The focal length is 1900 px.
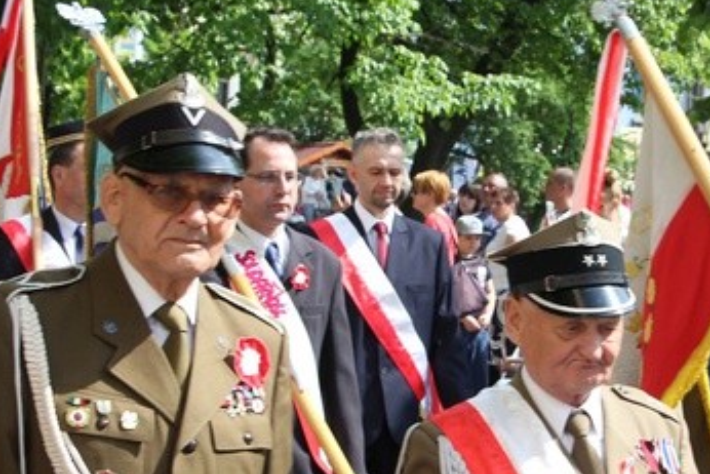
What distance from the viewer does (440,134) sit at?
28.2 metres

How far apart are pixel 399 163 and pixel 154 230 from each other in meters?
3.72

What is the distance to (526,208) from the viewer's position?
3969cm

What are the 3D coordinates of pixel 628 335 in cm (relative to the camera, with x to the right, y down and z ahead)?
(79, 28, 546)

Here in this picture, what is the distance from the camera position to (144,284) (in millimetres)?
3959

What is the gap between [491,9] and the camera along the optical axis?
26664 mm

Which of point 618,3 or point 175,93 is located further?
point 618,3

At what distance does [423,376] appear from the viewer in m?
7.62

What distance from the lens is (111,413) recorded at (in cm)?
382

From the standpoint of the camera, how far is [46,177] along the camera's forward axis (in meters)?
8.08

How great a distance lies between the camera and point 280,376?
4124mm

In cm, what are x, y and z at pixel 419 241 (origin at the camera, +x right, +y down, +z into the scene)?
(26, 2, 778)

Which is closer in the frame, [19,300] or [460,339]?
[19,300]

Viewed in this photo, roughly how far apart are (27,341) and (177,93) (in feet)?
2.02

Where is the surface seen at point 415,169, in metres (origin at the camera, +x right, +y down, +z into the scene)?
(0.93, -1.04, 29.19)

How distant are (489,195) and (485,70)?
986cm

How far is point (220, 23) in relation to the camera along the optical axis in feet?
67.5

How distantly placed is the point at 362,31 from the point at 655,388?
636 inches

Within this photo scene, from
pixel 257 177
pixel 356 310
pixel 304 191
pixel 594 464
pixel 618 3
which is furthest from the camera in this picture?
pixel 304 191

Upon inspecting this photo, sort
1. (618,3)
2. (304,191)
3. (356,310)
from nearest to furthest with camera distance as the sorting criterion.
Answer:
(618,3), (356,310), (304,191)

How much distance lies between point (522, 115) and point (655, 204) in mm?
28865

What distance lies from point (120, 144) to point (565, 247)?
3.14ft
